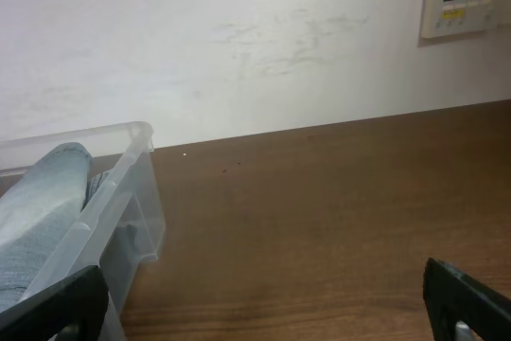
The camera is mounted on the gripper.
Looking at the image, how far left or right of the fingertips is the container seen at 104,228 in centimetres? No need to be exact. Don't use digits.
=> Ten centimetres left.
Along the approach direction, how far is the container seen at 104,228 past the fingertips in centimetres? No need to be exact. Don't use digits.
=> Ten centimetres.
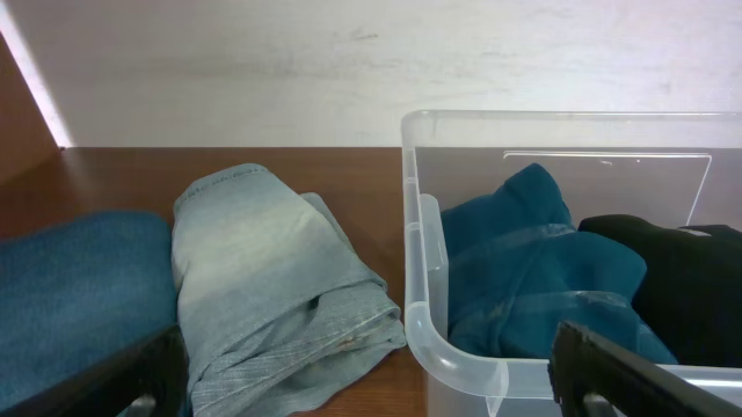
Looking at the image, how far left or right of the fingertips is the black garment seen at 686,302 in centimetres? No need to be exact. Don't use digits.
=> Twenty centimetres right.
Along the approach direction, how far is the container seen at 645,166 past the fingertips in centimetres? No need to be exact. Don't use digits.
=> Twenty-seven centimetres.
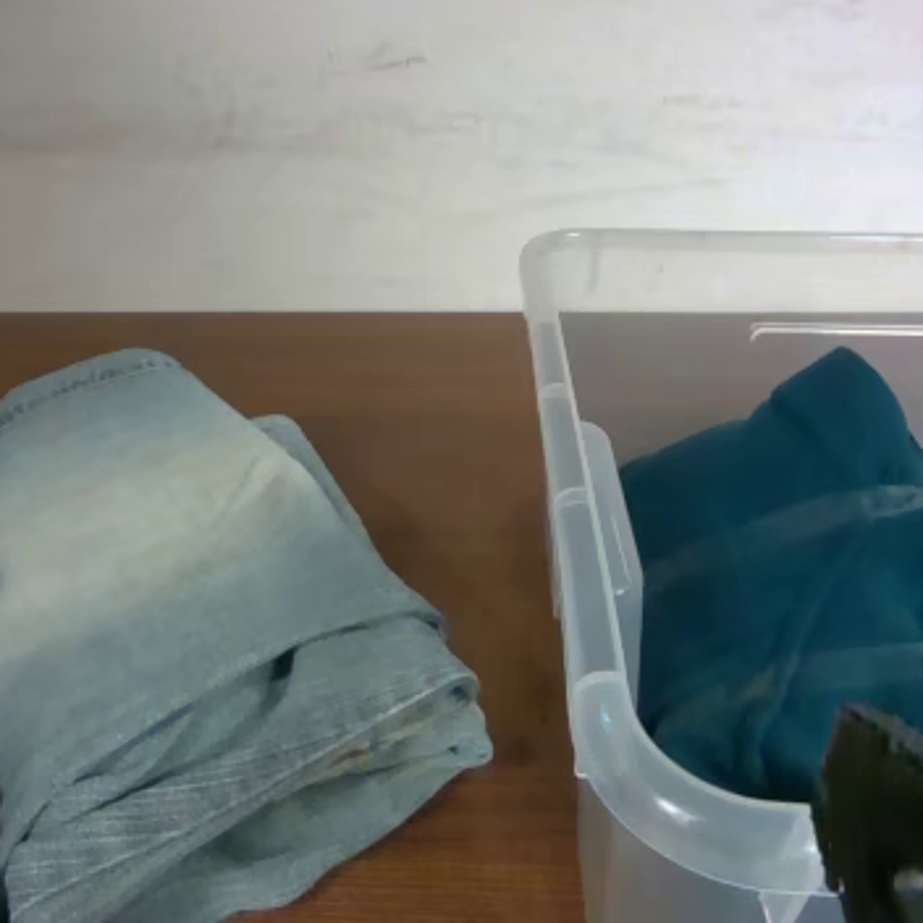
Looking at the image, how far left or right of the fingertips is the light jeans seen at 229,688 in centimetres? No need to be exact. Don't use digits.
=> Six centimetres left.
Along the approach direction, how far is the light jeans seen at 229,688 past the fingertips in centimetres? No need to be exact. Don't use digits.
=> Thirteen centimetres.
